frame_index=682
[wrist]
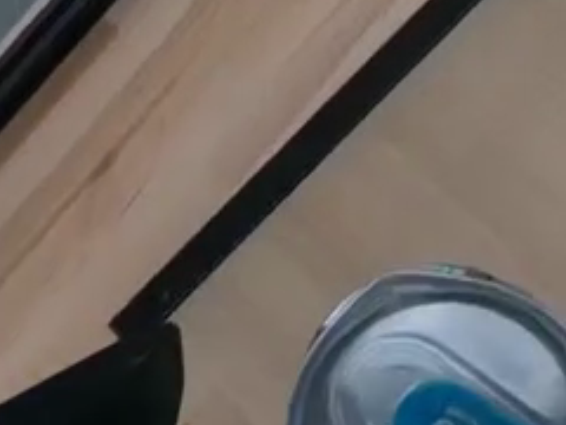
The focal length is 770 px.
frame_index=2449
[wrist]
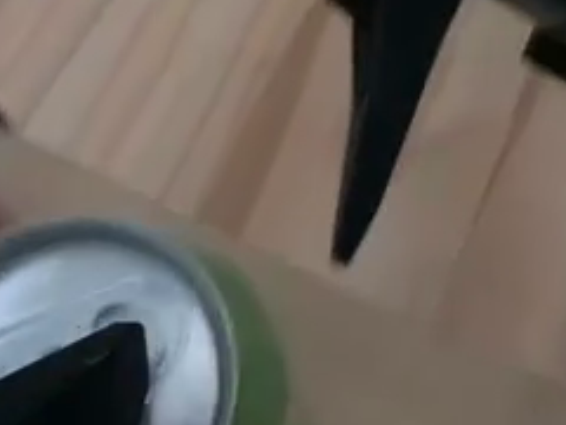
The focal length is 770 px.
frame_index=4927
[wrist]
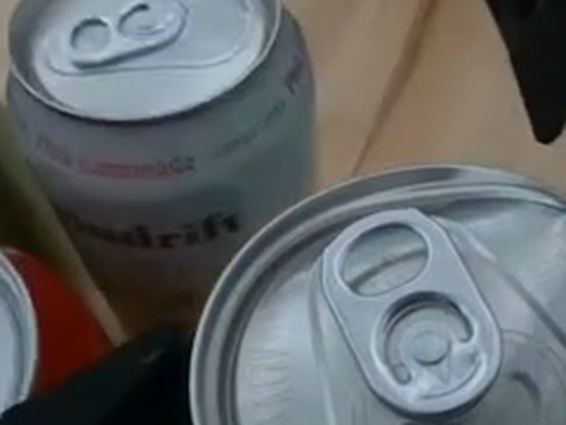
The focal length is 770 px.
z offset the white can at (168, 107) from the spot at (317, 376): 5.6 cm
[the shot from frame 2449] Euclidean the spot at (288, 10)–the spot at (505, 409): 30.1 cm
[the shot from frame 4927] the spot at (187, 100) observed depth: 14.4 cm
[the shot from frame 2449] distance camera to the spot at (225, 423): 11.1 cm
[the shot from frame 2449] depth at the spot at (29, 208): 25.8 cm
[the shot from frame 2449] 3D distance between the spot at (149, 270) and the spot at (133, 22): 37.1 cm
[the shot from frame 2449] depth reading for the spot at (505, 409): 22.3 cm
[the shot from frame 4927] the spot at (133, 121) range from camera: 14.3 cm
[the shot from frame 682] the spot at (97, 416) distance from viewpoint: 8.0 cm
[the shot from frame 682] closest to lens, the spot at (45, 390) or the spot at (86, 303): the spot at (45, 390)
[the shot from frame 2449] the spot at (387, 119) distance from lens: 16.9 cm
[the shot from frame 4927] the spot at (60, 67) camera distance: 15.4 cm
